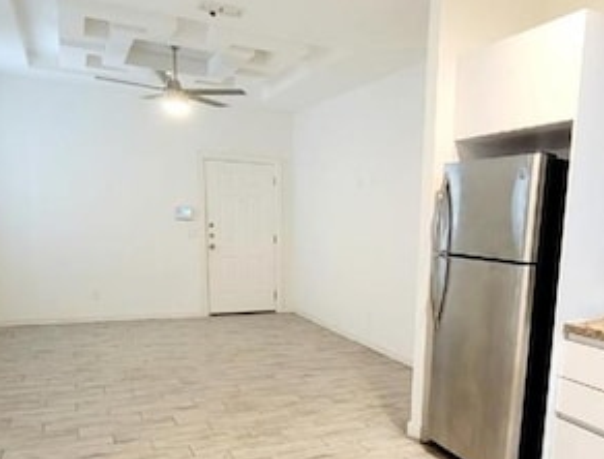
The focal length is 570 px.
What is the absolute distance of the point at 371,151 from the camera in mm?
5864

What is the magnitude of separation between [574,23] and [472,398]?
1.77 m

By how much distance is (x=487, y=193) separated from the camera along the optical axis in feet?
8.82

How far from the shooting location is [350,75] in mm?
5689

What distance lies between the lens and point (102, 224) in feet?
23.1

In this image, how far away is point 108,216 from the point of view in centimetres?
707

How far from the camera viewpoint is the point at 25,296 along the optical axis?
6829 mm

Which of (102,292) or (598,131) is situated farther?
(102,292)

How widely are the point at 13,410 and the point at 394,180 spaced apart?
3.53 metres

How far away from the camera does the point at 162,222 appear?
7.24 m

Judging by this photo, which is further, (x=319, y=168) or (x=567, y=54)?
(x=319, y=168)

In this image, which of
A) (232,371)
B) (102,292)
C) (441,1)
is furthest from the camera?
(102,292)

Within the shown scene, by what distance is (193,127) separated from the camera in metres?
7.32

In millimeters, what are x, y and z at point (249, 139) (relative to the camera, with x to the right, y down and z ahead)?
(-585, -1060, 7565)

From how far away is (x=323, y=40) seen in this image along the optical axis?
15.3 ft

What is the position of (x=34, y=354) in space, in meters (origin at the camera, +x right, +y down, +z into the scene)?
(-2.37, 1.18, 5.45)

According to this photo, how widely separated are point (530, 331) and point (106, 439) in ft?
8.17

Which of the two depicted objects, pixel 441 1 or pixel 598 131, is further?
pixel 441 1

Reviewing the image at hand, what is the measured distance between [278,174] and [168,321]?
233cm

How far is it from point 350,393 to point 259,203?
389 cm

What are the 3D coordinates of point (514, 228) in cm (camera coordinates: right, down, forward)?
(98, 0, 252)

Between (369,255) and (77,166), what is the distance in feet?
11.4

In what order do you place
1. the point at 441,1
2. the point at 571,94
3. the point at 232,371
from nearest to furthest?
the point at 571,94
the point at 441,1
the point at 232,371
